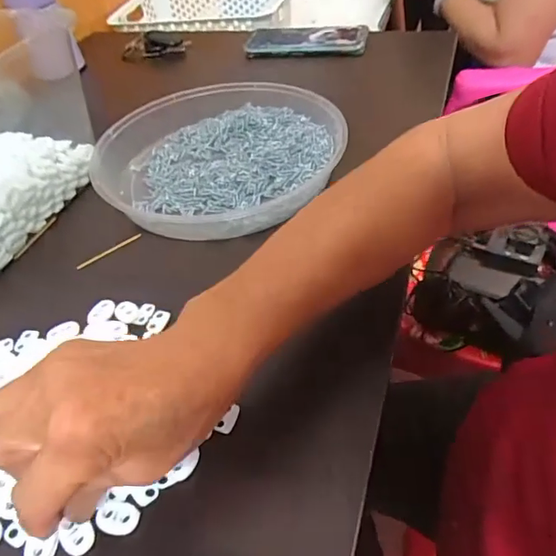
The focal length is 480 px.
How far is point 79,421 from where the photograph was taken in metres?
0.19

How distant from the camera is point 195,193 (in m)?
0.44

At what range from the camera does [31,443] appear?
0.693ft

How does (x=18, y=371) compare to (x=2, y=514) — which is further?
(x=18, y=371)

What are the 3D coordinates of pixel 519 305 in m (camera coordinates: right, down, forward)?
(0.326, 0.037, 0.650)

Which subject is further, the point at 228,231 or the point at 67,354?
the point at 228,231

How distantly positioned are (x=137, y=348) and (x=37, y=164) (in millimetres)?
291

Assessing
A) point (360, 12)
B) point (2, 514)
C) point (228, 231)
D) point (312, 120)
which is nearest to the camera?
point (2, 514)

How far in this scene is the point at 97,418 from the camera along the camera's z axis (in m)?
0.19

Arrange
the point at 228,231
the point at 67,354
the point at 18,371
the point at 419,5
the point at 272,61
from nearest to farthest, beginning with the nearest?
the point at 67,354 → the point at 18,371 → the point at 228,231 → the point at 272,61 → the point at 419,5

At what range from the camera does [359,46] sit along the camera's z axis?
0.64 meters

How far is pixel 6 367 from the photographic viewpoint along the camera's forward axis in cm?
32.5

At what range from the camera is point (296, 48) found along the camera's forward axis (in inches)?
25.70

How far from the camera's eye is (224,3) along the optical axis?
3.182 ft

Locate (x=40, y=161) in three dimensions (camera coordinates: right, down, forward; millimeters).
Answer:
(-215, -105, 437)

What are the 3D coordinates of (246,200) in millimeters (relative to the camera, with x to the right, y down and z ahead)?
(-28, -69, 430)

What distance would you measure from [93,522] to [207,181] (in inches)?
11.59

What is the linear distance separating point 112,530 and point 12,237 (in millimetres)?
268

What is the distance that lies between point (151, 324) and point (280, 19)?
707 millimetres

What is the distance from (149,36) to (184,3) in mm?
343

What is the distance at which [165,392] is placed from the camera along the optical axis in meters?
0.21

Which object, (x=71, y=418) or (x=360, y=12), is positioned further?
(x=360, y=12)
